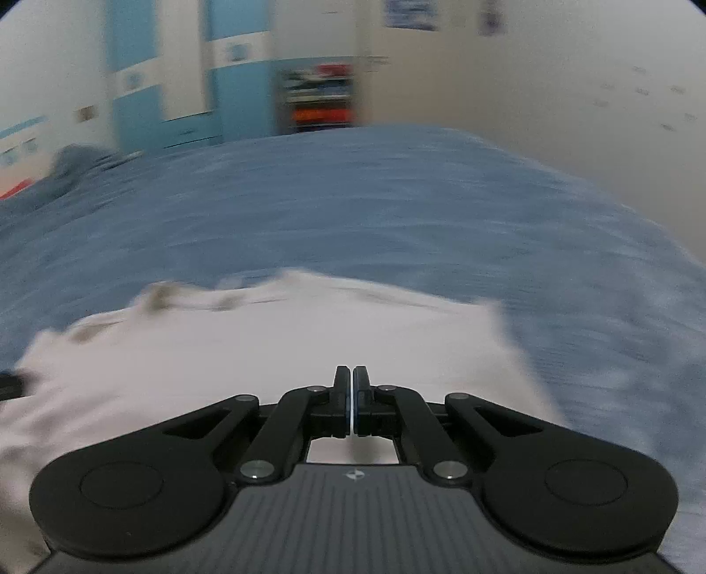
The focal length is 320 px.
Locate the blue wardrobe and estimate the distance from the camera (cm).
(230, 88), 163 centimetres

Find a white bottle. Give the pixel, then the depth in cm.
I can't spot any white bottle.

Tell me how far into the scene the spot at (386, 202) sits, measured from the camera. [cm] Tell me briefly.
Roughly 53 centimetres.

